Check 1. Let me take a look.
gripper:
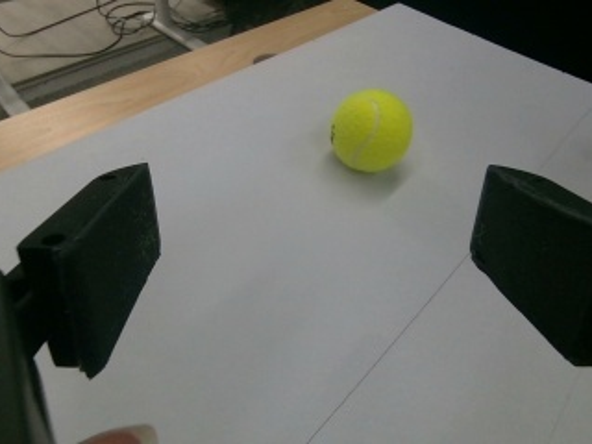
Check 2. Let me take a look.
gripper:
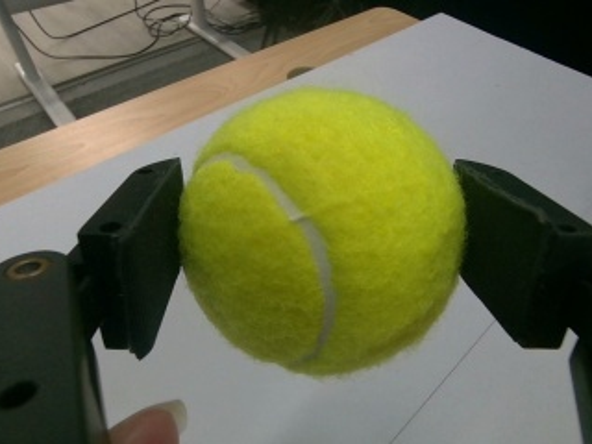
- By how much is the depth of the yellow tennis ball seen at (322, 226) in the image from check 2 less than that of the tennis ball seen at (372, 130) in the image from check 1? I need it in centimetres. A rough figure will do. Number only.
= 22
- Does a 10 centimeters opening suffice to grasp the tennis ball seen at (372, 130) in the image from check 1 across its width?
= Yes.
